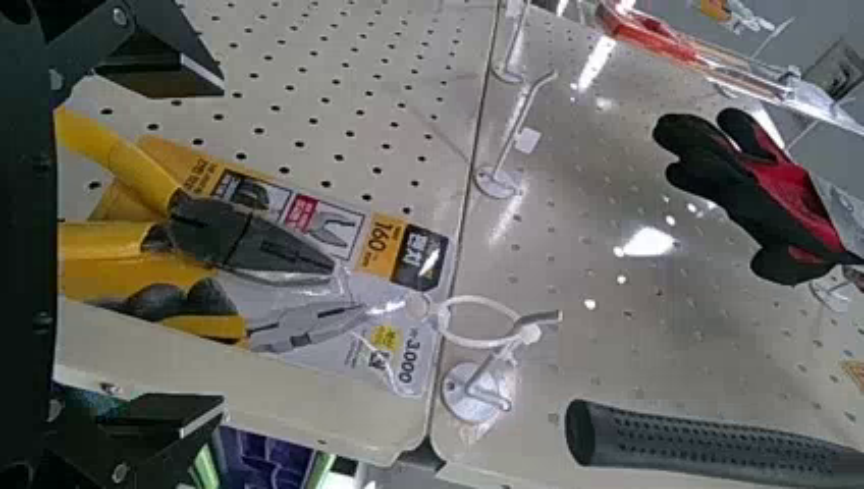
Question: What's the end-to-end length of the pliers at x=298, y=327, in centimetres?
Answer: 4.2 cm

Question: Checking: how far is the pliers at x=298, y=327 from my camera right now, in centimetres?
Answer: 15.8 cm

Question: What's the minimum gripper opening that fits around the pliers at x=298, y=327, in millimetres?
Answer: 14 mm

